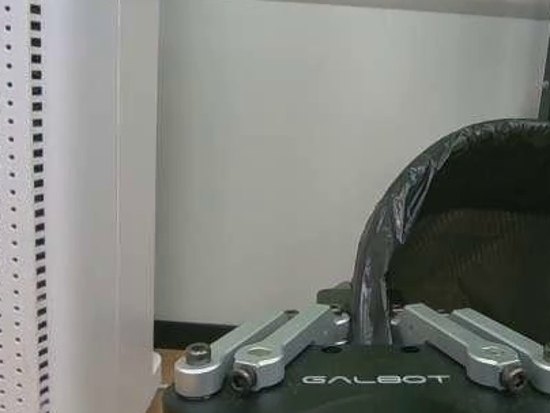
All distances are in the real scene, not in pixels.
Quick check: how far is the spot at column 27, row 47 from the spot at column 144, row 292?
Around 0.411 m

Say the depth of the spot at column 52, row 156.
Around 0.512 m

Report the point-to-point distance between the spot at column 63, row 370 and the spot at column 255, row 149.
Around 0.555 m

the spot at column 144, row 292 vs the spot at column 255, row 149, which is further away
The spot at column 255, row 149

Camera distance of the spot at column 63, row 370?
Around 0.571 m

